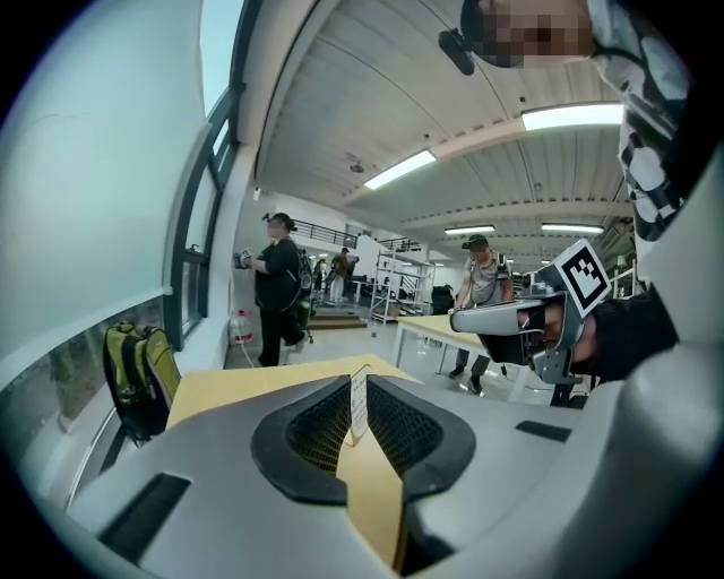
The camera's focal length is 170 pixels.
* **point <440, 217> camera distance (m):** 3.66
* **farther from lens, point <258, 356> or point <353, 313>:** point <353, 313>
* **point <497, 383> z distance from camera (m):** 1.77
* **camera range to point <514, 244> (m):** 4.07
